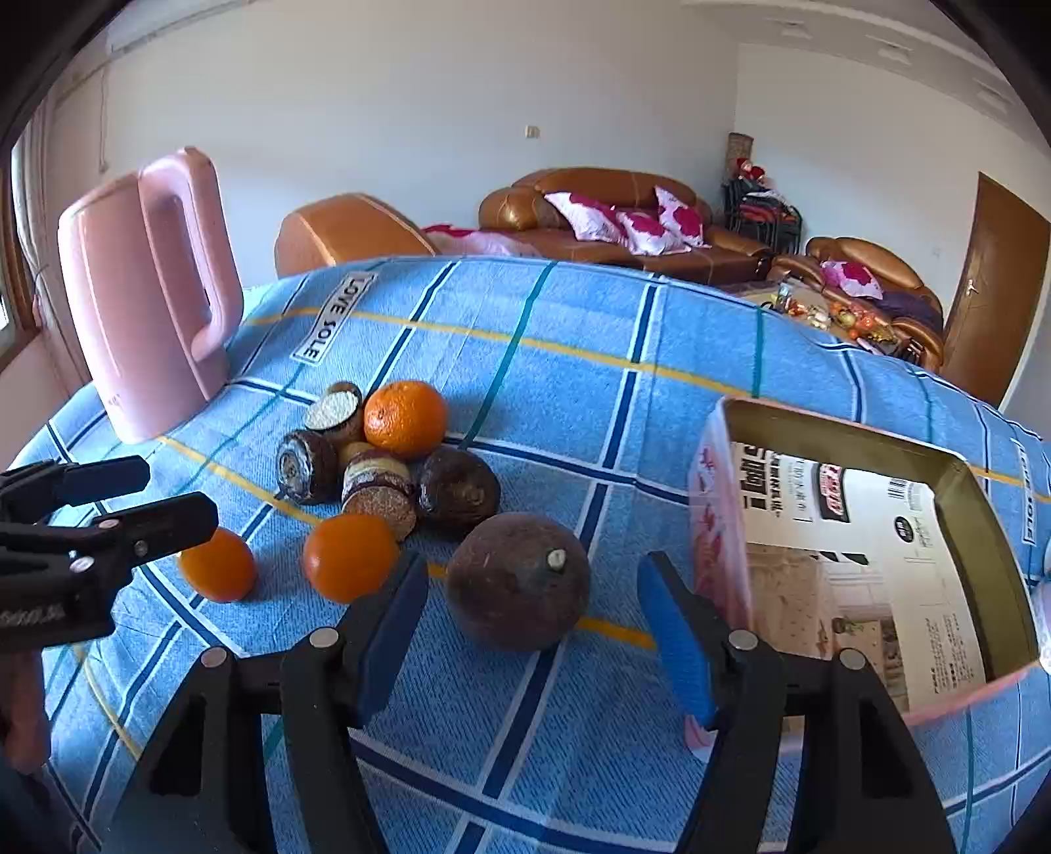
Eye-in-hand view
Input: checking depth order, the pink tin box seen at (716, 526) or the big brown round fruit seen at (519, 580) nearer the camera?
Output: big brown round fruit
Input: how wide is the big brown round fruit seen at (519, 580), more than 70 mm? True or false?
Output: false
